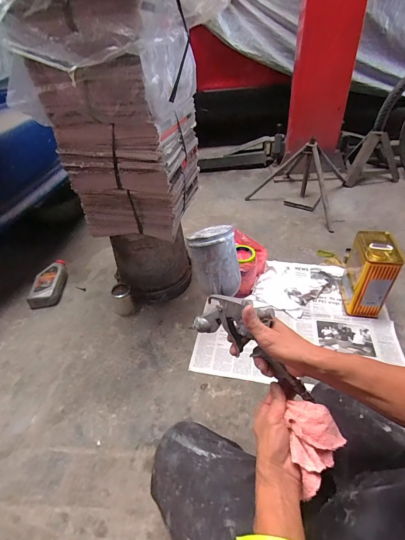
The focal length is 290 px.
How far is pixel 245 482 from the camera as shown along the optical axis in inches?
18.16

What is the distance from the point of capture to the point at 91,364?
923 millimetres

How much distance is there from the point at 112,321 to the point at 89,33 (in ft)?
2.716

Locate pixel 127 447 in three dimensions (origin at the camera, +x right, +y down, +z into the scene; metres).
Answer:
(-0.193, 0.457, 0.735)

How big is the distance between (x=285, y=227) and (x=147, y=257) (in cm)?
79.6

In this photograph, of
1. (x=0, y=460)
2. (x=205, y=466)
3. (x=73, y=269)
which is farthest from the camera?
(x=73, y=269)

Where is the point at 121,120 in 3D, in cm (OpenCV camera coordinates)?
(-19.3, -35.6, 67.9)

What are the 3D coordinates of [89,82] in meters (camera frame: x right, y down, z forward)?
(-0.252, -0.418, 0.635)

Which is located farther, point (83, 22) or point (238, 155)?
point (238, 155)

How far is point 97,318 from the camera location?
3.504 feet

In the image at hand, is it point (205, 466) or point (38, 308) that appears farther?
point (38, 308)

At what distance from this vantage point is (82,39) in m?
0.529

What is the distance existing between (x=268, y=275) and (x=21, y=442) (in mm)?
946

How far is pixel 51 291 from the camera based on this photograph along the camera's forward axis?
1.110 meters

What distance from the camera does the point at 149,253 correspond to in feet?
3.188

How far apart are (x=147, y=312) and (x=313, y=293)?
0.633 metres

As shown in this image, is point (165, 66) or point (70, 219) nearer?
point (165, 66)

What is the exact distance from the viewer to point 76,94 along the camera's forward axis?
0.632m

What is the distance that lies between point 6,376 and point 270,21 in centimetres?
235.9

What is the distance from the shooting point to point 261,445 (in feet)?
1.299

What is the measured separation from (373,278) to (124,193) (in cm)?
78.3

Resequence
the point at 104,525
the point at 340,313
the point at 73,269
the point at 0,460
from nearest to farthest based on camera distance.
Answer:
1. the point at 104,525
2. the point at 0,460
3. the point at 340,313
4. the point at 73,269

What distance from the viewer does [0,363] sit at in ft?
3.090
